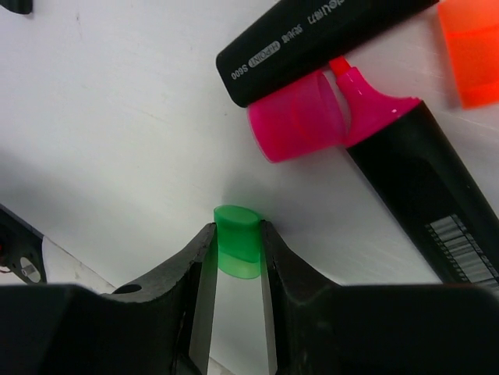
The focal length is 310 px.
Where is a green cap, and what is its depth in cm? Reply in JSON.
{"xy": [238, 223], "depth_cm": 14.2}
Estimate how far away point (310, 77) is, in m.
0.105
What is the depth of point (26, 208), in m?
0.275
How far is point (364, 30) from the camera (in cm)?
9.2
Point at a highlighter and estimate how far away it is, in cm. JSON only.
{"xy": [395, 141], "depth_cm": 9.5}
